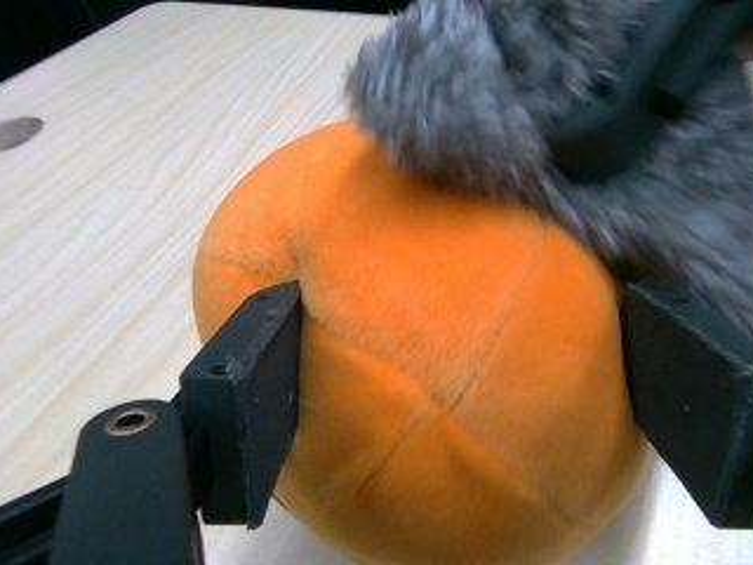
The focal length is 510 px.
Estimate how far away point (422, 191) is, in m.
0.103
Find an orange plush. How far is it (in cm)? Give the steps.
Pixel: (464, 460)
Opposite edges: (195, 264), (633, 477)
Size in the image = √((633 − 195)² + (477 − 264)²) = 487 px
Real size ≈ 9.2 cm
Distance from the camera = focal length × real size ÷ size in the image = 510 × 9.2 ÷ 487 = 9.6 cm
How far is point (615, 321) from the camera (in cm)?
8.9
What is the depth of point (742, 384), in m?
0.065
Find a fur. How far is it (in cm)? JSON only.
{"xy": [478, 69], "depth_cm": 7.5}
